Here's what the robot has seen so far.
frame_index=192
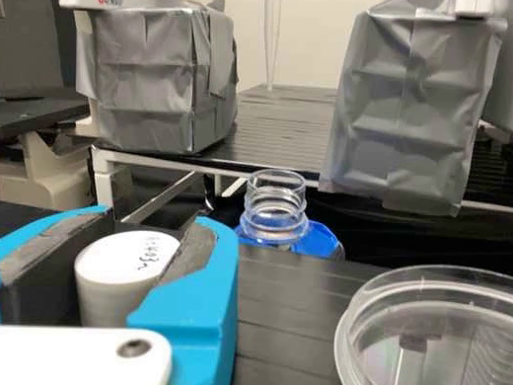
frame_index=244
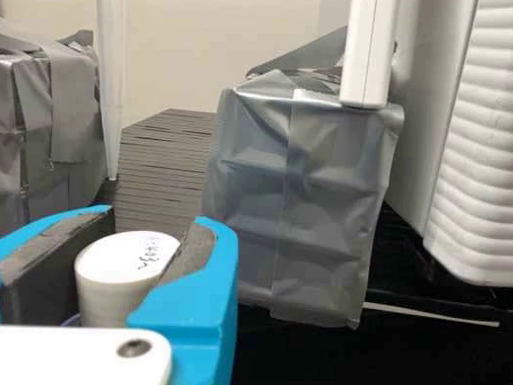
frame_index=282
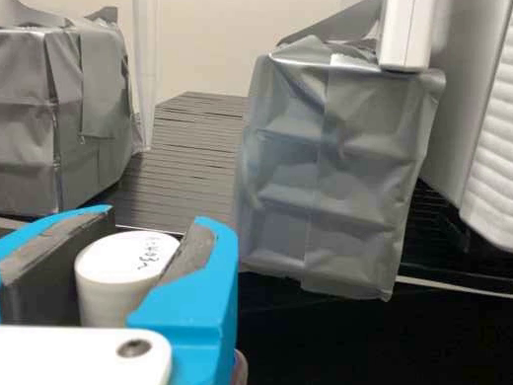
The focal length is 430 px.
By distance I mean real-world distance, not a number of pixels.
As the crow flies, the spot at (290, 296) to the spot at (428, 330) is 9.1 cm.
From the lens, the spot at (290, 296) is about 29.2 cm away.
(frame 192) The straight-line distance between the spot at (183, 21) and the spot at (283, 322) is 24.6 cm.
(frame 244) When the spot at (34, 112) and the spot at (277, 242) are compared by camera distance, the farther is the spot at (34, 112).
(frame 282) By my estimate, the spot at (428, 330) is 27.6 cm from the camera.
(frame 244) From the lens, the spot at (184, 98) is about 88.3 cm away.
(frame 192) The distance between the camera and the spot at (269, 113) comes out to 55.5 cm.
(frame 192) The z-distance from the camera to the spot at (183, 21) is 32.4 cm.
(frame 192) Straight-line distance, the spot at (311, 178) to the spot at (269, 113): 23.8 cm.
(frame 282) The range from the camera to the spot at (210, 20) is 84.4 cm.
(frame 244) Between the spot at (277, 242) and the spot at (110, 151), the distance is 9.5 cm.
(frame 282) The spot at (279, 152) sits 21.1 cm from the camera.
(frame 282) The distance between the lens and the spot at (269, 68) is 19.6 cm.
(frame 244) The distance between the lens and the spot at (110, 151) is 21.5 cm.
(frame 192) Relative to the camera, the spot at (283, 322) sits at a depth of 16.8 cm.
